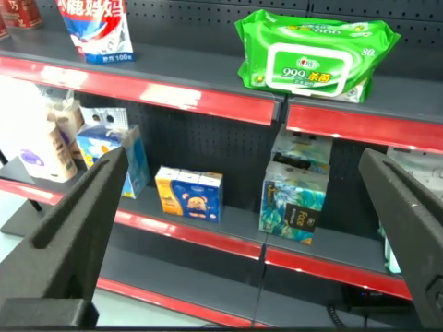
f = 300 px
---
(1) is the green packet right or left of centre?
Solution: Right
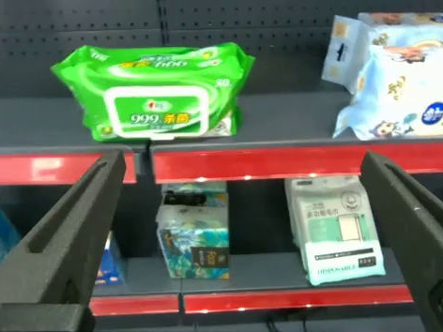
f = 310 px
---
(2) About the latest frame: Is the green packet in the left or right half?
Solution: Left
